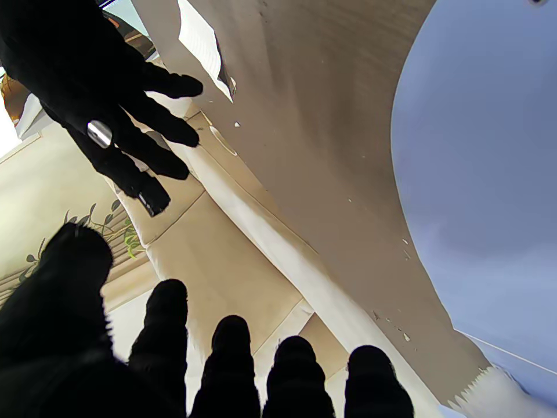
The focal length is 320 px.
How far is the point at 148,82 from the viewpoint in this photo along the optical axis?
0.805ft

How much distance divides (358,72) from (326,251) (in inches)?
14.23

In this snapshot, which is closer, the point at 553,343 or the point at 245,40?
the point at 553,343

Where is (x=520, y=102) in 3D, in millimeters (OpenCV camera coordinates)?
(82, -37, 122)

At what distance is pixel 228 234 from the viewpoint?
0.718 meters

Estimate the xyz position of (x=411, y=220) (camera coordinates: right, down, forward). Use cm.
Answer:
(9.0, 0.8, 23.4)

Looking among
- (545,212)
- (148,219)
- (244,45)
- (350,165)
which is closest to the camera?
(545,212)

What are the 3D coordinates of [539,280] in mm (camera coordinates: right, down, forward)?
(117, 33, 159)

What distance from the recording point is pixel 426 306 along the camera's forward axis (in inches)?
12.02

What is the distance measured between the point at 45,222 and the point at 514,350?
1032 mm

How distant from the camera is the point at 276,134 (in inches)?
15.66

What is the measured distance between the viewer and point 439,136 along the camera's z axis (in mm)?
163

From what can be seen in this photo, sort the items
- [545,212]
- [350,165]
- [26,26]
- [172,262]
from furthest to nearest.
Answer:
[172,262] > [350,165] > [26,26] > [545,212]

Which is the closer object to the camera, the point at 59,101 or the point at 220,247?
the point at 59,101

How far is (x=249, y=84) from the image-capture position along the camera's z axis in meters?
0.376

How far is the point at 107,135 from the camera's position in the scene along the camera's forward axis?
19.8 cm

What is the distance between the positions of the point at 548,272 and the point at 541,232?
0.84 inches

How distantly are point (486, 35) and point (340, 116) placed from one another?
126 mm

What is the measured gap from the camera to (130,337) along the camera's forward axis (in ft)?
1.875

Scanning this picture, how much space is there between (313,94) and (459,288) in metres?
0.171

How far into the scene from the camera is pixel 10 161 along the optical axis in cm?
98.6

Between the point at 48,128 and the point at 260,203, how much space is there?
892 millimetres
